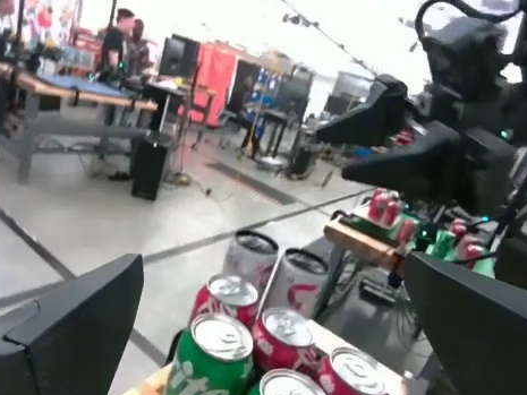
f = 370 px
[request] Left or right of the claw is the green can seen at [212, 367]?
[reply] left
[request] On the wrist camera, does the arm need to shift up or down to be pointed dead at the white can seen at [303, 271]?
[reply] down
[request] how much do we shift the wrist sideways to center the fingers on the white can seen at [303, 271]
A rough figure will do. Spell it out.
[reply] two inches right
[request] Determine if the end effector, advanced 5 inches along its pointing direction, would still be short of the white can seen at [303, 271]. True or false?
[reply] true
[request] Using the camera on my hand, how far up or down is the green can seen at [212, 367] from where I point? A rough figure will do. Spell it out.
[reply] six inches down
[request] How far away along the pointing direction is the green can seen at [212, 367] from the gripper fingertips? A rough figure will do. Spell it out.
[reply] five inches
